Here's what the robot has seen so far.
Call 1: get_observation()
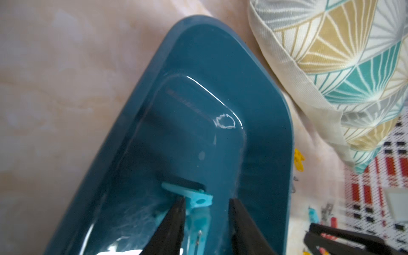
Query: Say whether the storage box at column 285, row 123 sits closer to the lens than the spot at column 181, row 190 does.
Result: No
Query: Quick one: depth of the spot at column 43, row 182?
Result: 8.7 centimeters
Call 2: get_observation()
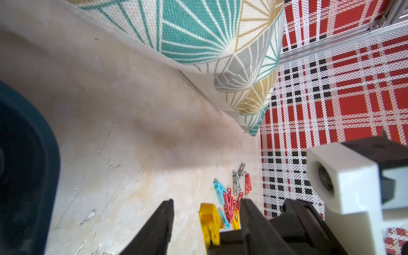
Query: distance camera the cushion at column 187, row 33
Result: 11.4 centimeters
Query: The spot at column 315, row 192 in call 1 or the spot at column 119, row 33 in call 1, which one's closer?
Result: The spot at column 119, row 33 in call 1
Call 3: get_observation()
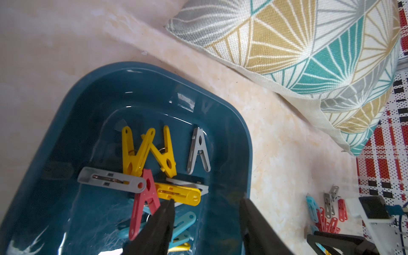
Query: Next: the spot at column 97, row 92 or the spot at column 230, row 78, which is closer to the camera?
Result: The spot at column 97, row 92
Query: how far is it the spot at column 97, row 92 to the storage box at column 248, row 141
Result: 14.5 centimeters
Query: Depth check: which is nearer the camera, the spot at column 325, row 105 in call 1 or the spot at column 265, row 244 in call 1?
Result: The spot at column 265, row 244 in call 1
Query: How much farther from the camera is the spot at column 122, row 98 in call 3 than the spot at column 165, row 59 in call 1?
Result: 7.0 centimeters
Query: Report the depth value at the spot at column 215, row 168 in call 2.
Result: 33.1 centimeters
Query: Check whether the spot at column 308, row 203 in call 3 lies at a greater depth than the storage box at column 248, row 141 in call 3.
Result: Yes
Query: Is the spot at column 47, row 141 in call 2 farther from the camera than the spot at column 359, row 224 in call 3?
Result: No
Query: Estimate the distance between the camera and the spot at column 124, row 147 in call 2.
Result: 17.2 centimeters
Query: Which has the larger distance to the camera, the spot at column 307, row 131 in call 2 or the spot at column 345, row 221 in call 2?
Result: The spot at column 307, row 131 in call 2
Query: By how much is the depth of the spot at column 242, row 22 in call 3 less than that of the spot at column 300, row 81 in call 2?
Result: 53.6 centimeters
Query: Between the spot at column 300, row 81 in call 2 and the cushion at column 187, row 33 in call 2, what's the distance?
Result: 71.5 centimeters
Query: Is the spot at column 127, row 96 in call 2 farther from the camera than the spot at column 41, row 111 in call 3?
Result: Yes
